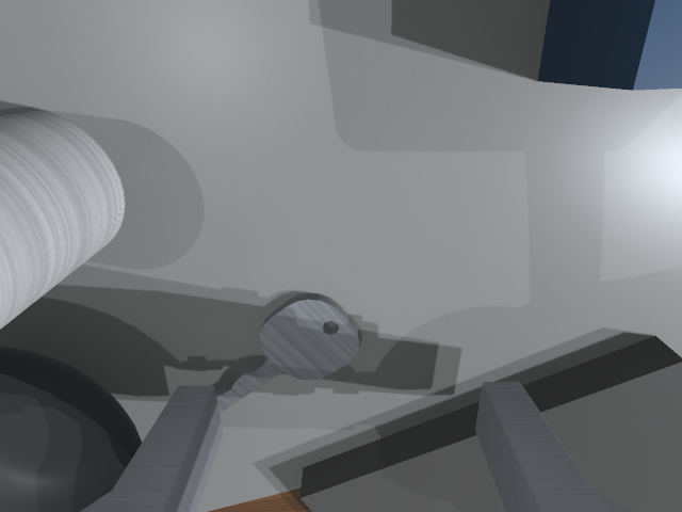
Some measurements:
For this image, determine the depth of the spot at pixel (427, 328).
Maybe 10.4 cm.
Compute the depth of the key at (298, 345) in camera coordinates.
The depth is 10.3 cm.
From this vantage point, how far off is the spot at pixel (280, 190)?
Maybe 8.8 cm.
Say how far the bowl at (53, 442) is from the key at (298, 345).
Close to 7.8 cm.
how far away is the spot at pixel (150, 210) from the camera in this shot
9.0 cm from the camera.
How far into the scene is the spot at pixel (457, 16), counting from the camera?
It's 7.5 cm away.
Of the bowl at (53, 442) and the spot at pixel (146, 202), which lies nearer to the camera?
It looks like the spot at pixel (146, 202) is nearer.
